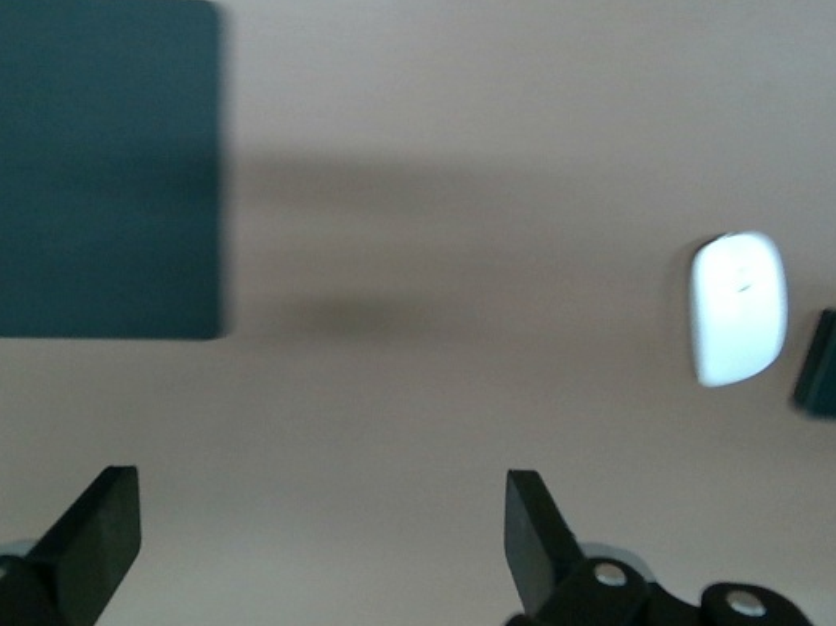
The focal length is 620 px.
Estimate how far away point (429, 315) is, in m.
0.421
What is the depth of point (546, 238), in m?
0.413
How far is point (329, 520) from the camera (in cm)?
46.0
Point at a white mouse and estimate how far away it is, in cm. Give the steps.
Position in the image: (737, 288)
Endpoints: (693, 311), (787, 306)
Span in the image = √((787 - 693)² + (311 - 306)²) = 94 px
True span ≈ 6.6 cm
Depth = focal length × true span / span in the image = 620 × 6.6 / 94 = 43.5 cm
